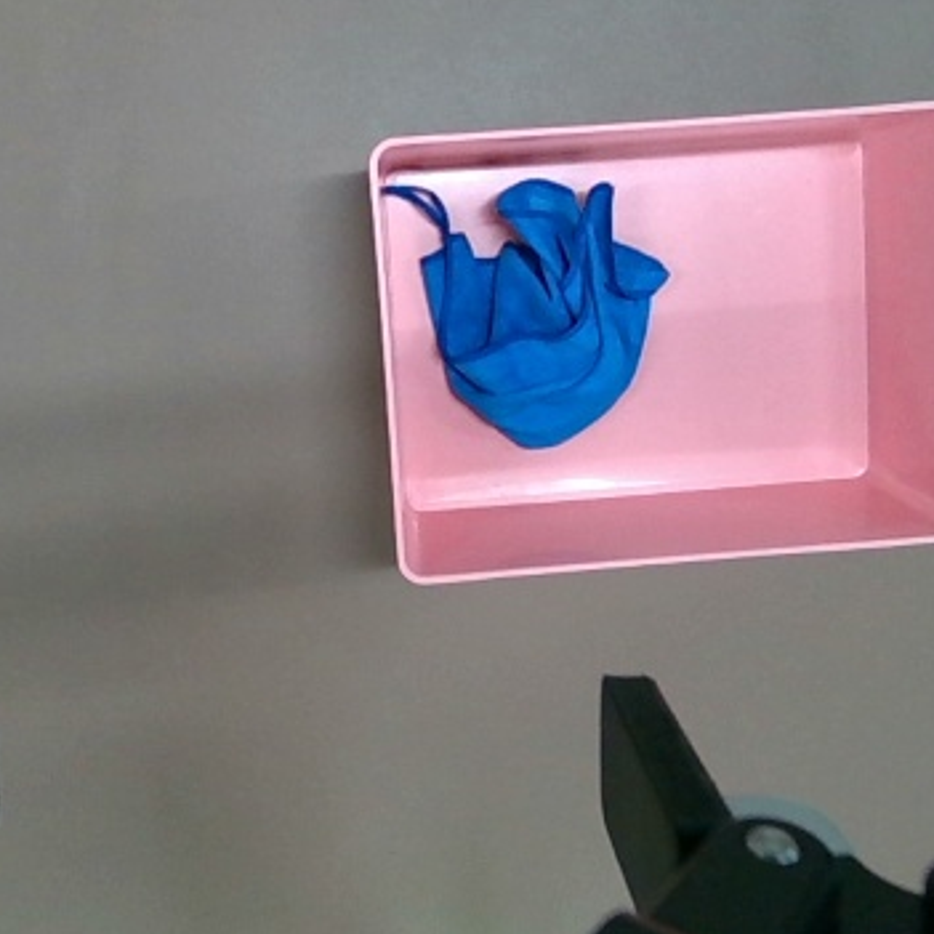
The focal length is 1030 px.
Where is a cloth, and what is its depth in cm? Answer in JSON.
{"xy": [538, 320], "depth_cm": 62.5}
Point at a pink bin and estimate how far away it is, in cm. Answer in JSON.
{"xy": [794, 419], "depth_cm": 66.0}
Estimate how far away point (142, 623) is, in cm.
66.7
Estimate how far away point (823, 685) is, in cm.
68.0
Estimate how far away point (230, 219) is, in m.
0.637
